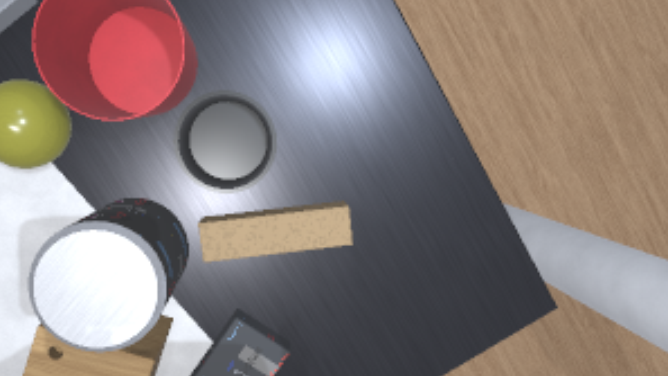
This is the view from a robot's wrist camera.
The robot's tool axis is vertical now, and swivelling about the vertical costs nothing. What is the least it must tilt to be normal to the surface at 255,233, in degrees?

0

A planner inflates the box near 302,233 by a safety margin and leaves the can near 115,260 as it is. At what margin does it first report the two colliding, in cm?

1.1

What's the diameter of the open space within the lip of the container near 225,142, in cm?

6.1

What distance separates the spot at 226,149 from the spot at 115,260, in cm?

13.2

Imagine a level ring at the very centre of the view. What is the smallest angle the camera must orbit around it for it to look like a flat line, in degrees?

81

